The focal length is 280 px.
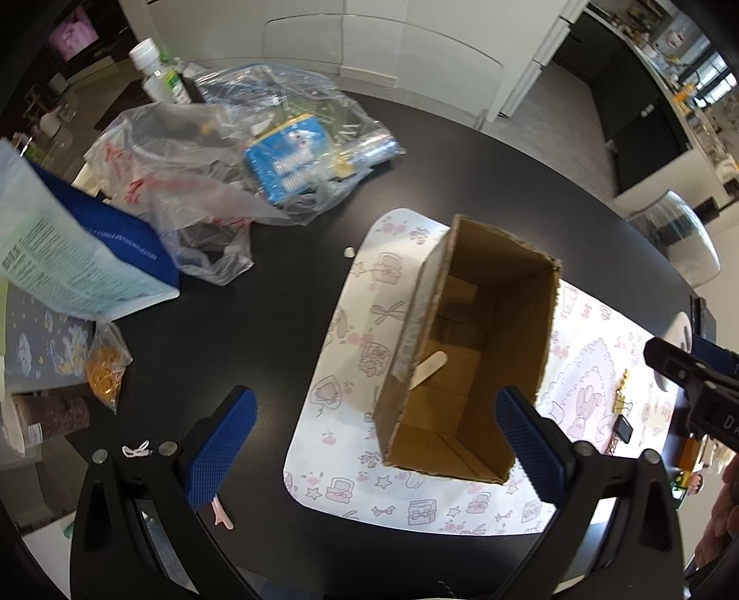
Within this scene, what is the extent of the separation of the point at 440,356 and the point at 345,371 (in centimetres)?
11.0

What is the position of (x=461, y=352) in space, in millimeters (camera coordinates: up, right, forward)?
(-56, 101, 323)

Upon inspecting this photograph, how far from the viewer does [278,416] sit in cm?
30.2

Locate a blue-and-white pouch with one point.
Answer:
(69,263)

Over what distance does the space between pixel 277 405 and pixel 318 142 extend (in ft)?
1.110

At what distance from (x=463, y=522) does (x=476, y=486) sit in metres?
0.062

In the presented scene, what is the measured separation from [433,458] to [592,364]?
323 mm

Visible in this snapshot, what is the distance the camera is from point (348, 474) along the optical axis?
0.297 meters

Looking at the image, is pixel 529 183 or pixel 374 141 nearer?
pixel 374 141

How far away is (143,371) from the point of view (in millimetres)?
292

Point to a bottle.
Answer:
(157,74)

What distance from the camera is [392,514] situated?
0.292 metres

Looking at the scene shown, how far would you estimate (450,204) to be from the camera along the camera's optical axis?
357 millimetres

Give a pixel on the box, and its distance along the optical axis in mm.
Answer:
[545, 323], 209 mm

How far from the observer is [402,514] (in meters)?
0.293

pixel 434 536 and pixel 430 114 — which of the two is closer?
pixel 434 536

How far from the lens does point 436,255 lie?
0.778ft

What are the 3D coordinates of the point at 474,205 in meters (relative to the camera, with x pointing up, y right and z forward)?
(0.139, 0.136, 0.360)

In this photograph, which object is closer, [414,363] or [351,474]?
[414,363]

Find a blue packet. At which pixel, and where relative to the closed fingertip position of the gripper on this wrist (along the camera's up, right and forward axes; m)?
(291, 159), offset (0.225, -0.110, 0.193)

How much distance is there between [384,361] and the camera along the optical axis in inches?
12.59
